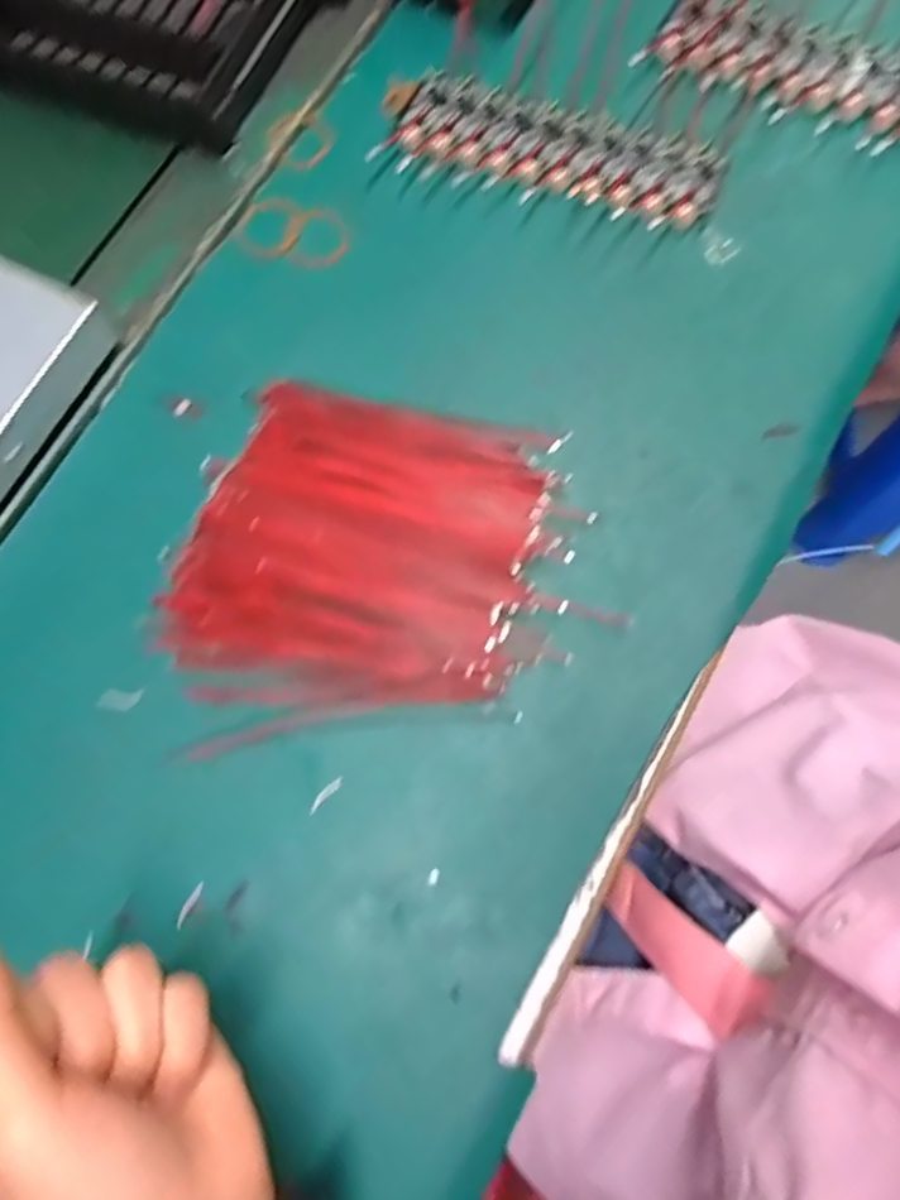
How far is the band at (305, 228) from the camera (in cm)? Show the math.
Opposite edges: (284, 241), (350, 241)
Actual span: about 3.3 cm
Apparent span = 350 - 284 = 66 px
Focal length: about 730 px
Distance = focal length * actual span / apparent span = 730 * 3.3 / 66 = 36.5 cm
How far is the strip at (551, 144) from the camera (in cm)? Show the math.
Opposite edges: (384, 109), (721, 185)
Actual span: about 17.1 cm
Apparent span = sqrt((721 - 384)^2 + (185 - 109)^2) = 345 px
Distance = focal length * actual span / apparent span = 730 * 17.1 / 345 = 36.2 cm
